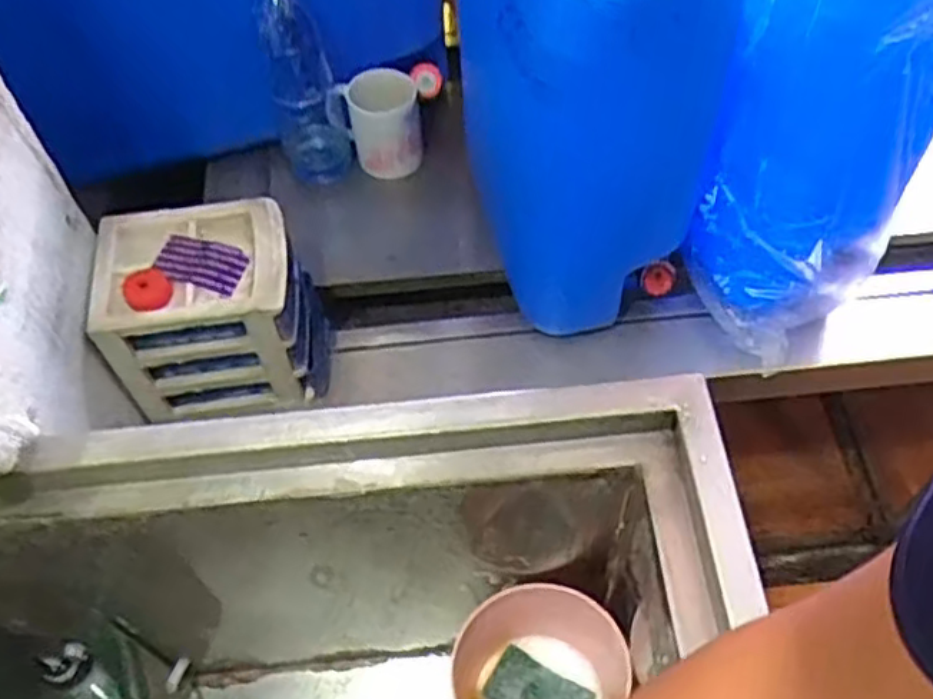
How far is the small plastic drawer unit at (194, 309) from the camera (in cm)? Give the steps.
Edge pixels: (86, 321), (329, 323)
Real size ≈ 23.1 cm
Apparent size = sqrt((329 - 86)^2 + (323 - 321)^2) = 243 px
Focal length ≈ 850 px
Distance = focal length * real size / apparent size = 850 * 23.1 / 243 = 80.8 cm
